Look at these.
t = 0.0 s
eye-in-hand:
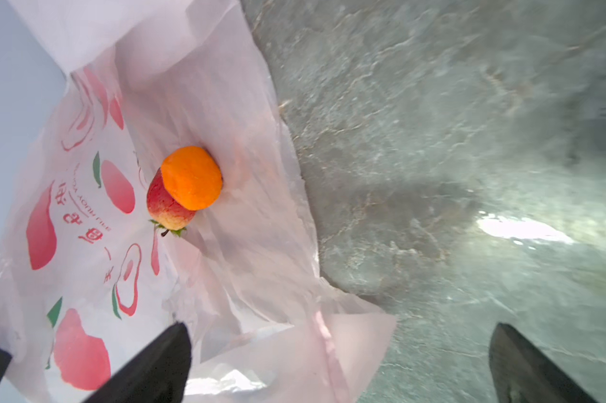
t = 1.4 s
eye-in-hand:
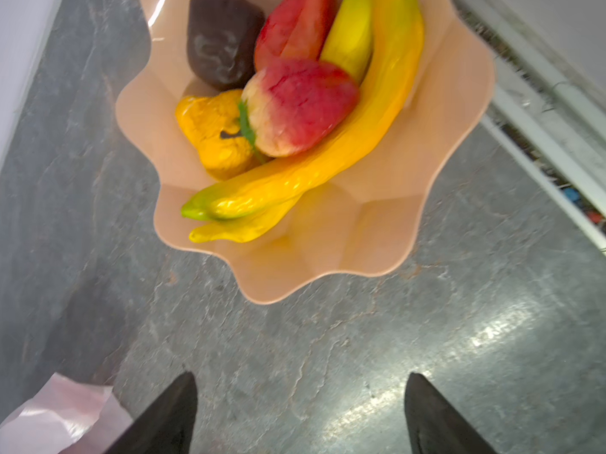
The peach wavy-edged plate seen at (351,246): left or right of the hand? Confirmed: right.
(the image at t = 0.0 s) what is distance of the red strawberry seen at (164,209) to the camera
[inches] Looks like 12.0 in.
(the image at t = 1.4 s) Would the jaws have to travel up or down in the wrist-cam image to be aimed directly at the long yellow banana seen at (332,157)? Go up.
